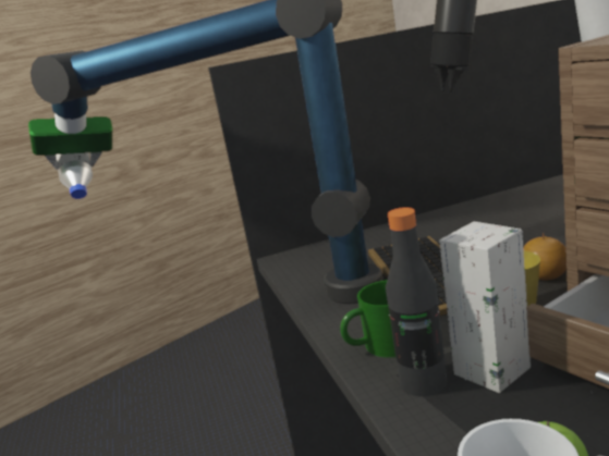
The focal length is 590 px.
1. What's the z-distance of the bottle at x=414, y=311 from the camera, in cm? Digits only.
68.7
2. If I'm looking through this camera, how far away is the box at x=486, y=304, in cm? Digits only.
67.3
3. How far off is the surface at x=562, y=263 from whoever took this picture, in cm? Digits only.
92.1
4. Depth estimate for the surface at x=132, y=262, please. (Unit: cm) Digits only.
278.1
